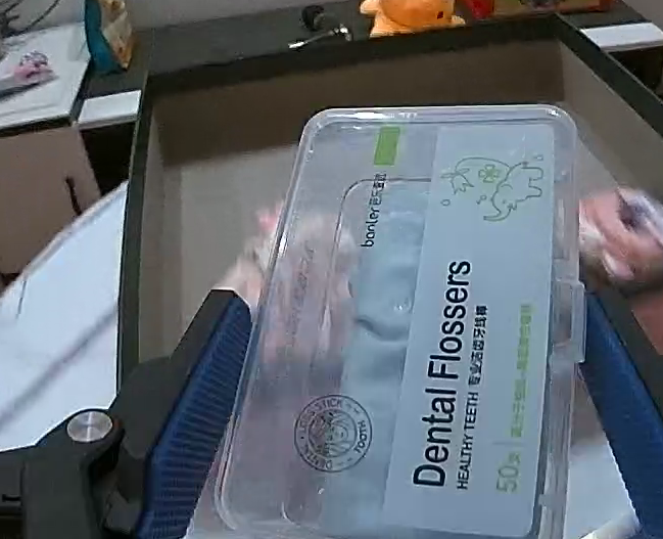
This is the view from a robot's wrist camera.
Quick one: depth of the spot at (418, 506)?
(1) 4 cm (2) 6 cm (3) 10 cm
(3) 10 cm
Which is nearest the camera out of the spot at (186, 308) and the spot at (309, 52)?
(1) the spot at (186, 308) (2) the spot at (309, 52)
(1) the spot at (186, 308)
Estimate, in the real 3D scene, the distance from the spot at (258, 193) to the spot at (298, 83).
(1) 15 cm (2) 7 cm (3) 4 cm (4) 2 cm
(2) 7 cm
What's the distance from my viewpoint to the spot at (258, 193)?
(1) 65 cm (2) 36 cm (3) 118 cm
(2) 36 cm
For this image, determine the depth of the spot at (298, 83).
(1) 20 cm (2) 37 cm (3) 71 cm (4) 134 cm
(2) 37 cm
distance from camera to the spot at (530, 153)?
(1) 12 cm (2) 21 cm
(1) 12 cm
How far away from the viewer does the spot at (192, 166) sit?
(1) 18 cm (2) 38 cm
(2) 38 cm
